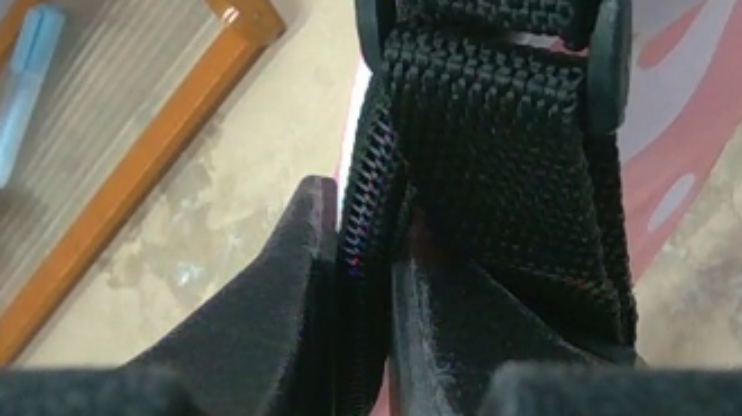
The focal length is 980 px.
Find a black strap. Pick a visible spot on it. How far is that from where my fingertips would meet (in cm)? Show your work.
Where the fingertips would meet: pixel (365, 199), depth ≈ 15.0 cm
Black strap: pixel (493, 3), depth ≈ 9.1 cm
Ahead = object depth − fingertip depth = 9.1 − 15.0 = -5.9 cm
Right of the fingertips ≈ 1.3 cm
Down from the fingertips ≈ -2.4 cm
Straight-line distance = √(ahead² + right² + down²) = √((-5.9)² + 1.3² + (-2.4)²) = 6.5 cm
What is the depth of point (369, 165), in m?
0.11
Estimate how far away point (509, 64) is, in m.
0.09
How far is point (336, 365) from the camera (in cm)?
8.0
